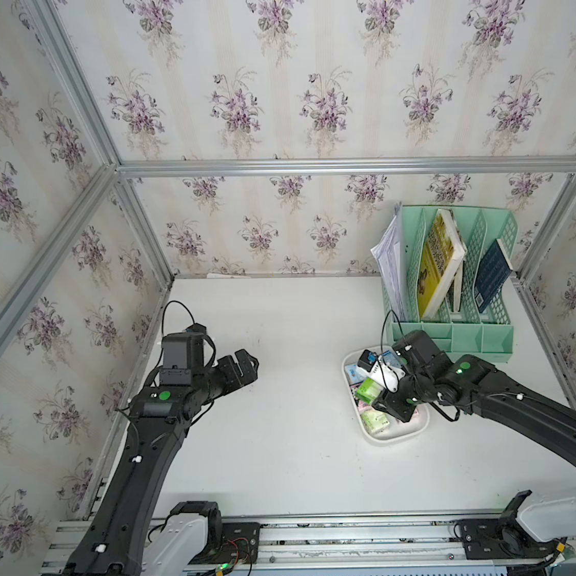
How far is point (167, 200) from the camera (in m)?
1.05
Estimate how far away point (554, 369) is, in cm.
103.0
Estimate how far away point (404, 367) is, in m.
0.66
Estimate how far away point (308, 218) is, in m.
1.11
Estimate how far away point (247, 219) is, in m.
1.12
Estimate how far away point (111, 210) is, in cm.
98.9
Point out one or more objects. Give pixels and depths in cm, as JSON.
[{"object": "dark blue notebook", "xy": [494, 269], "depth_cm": 106.1}, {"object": "yellow book", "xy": [444, 250], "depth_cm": 96.1}, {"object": "white paper stack", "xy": [388, 251], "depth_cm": 87.9}, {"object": "mint green desk organizer", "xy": [461, 320], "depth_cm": 112.2}]
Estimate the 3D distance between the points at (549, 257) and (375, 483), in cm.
85.7
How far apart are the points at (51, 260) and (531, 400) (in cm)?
86.6
